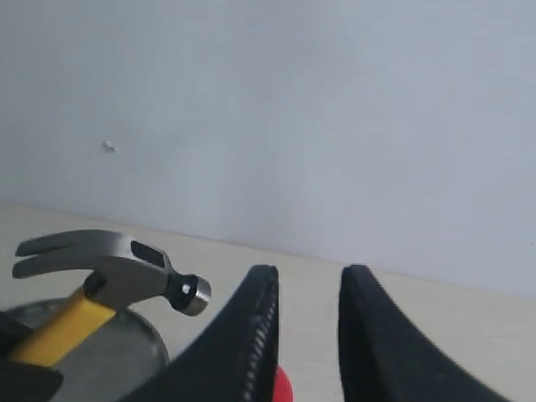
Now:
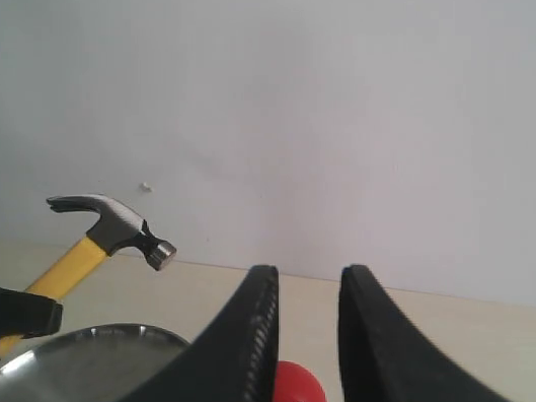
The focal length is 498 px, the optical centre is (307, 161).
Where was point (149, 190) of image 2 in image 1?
[112, 149]
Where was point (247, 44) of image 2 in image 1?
out of view
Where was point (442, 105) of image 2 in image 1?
[438, 81]
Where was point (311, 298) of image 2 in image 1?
[284, 276]
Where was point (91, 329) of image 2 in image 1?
[46, 301]
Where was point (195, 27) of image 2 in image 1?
out of view
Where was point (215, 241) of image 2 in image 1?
[185, 209]
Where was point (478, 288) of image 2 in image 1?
[458, 275]
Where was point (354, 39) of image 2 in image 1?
[347, 1]
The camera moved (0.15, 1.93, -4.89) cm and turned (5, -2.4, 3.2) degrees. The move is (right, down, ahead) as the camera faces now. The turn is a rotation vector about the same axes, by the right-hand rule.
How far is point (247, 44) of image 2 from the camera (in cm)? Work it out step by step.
Same point in image 1: out of view, so can't triangulate
Depth ≈ 63.0 cm
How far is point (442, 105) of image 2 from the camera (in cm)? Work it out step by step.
Same point in image 1: (438, 81)
Lens distortion: small
Without the rotation = (438, 81) rotated by (-5, 2.4, -3.2) degrees = (456, 117)
Disparity in x = 456 - 442 = 14 px
Pixels from centre = 456 - 307 = 149 px
Depth = (focal length * move right - pixels from centre * move ahead) / disparity = (498 * 0.15 - 149 * (-4.89)) / 14 = (74.7 - (-728.61)) / 14 = 803.31 / 14 = 57.4 cm
